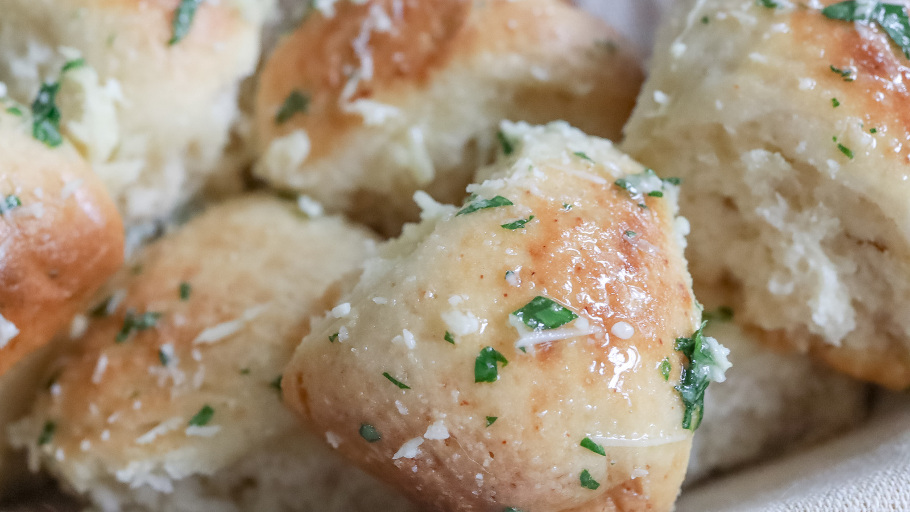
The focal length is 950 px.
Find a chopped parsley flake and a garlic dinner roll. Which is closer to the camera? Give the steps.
Chopped parsley flake: pixel (698, 374), depth ≈ 11.4 cm
Garlic dinner roll: pixel (769, 404), depth ≈ 14.4 cm
Depths: 11.4 < 14.4
Closer: chopped parsley flake
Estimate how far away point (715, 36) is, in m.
0.128
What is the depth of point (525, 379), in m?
0.108
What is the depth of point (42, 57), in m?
0.138
